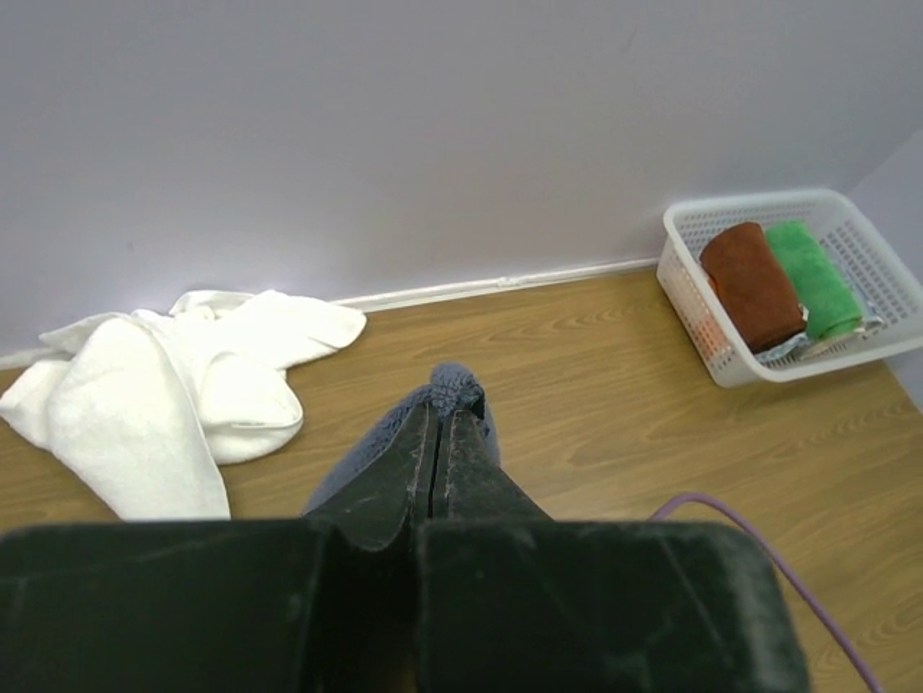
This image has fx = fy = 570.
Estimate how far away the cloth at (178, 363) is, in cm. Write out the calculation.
True size ≈ 20.0 cm
Edges: (116, 313), (280, 447)
Size in the image = √((280 - 116)² + (447 - 313)²) = 212 px
Distance from the camera = focal length × true size / size in the image = 570 × 20.0 / 212 = 53.8 cm
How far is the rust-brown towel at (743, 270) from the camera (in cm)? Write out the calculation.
True size ≈ 15.4 cm
Edges: (722, 231), (783, 341)
Size in the image = √((783 - 722)² + (341 - 231)²) = 126 px
Distance from the camera = focal length × true size / size in the image = 570 × 15.4 / 126 = 69.7 cm
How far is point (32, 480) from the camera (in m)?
0.509
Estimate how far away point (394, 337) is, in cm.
66.8
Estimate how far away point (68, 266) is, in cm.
49.9
